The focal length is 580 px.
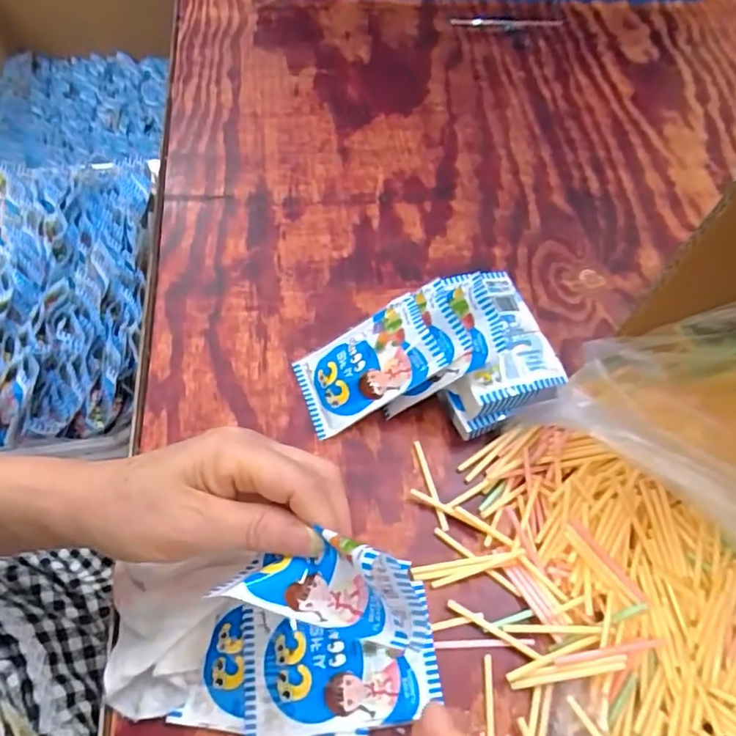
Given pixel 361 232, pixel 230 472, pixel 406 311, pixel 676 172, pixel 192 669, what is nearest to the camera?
pixel 230 472

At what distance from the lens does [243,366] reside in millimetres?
431

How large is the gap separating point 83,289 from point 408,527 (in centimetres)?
36.2

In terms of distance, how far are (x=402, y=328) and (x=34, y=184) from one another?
0.433 m

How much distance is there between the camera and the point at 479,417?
39.4 cm

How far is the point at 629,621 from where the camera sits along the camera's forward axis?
329mm

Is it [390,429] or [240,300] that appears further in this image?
[240,300]

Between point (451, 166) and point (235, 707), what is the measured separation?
48.3 cm

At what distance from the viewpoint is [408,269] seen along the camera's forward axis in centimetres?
49.5

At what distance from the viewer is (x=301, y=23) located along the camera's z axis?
2.248 feet

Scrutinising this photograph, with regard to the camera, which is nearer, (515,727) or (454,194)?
(515,727)

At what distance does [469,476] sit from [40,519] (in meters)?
0.253

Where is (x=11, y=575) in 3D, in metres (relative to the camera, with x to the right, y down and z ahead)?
(-0.231, 0.134, 0.375)

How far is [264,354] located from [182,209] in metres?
0.180

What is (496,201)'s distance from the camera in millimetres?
544

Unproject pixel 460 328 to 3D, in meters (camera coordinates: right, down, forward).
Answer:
(0.061, -0.026, 0.386)

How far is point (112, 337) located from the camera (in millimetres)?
503

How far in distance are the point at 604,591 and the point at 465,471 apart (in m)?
0.109

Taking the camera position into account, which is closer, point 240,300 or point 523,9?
point 240,300

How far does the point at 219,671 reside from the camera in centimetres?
31.7

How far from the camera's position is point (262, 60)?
2.077ft

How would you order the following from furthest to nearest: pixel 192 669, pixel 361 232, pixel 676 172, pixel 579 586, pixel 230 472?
pixel 676 172 → pixel 361 232 → pixel 579 586 → pixel 192 669 → pixel 230 472

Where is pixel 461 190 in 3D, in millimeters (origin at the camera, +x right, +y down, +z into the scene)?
(89, -169, 549)
